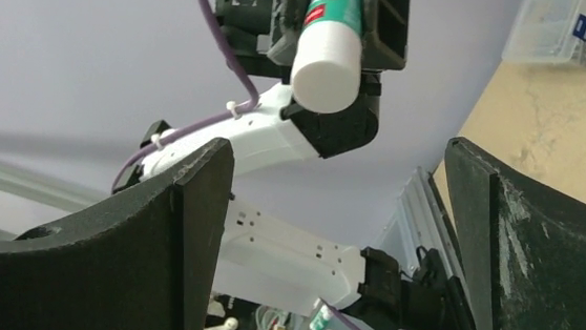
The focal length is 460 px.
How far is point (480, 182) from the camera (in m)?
0.11
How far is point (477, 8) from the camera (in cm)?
74.7
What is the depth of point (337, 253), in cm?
56.0
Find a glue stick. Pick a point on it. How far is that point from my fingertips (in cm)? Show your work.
Where the fingertips would meet: pixel (338, 178), depth ≈ 14.8 cm
Glue stick: pixel (325, 78), depth ≈ 12.4 cm
Ahead = object depth - fingertip depth = 12.4 - 14.8 = -2.4 cm
Right of the fingertips ≈ -0.3 cm
Down from the fingertips ≈ -3.1 cm
Straight-line distance = sqrt(ahead^2 + right^2 + down^2) = sqrt((-2.4)^2 + (-0.3)^2 + (-3.1)^2) = 3.9 cm
